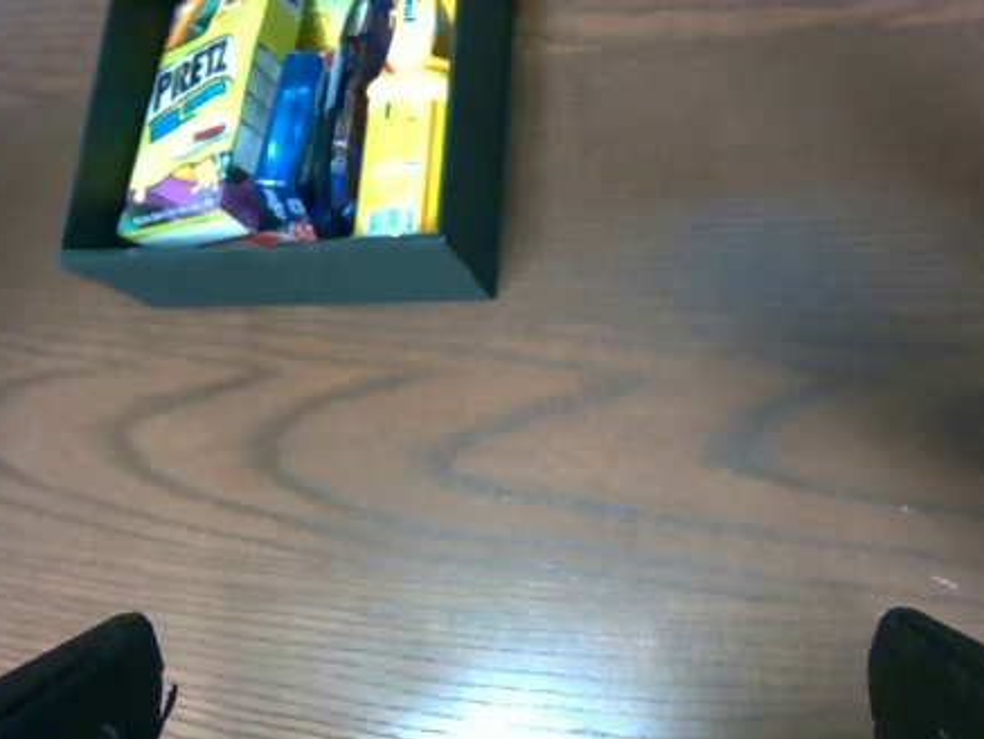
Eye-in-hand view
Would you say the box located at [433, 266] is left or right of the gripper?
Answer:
Hmm, left.
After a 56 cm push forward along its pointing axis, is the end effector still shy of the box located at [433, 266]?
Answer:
no
